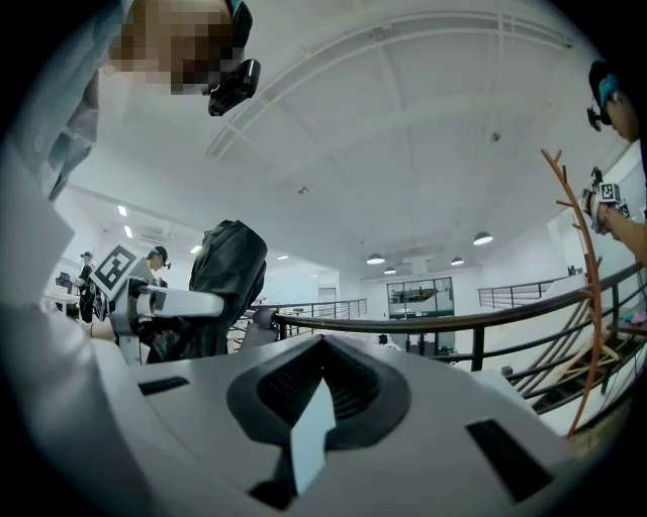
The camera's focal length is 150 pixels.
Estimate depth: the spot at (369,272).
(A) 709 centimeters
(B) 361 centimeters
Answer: A
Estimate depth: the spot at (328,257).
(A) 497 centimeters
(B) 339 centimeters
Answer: A
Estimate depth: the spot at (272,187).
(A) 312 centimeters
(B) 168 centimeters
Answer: A
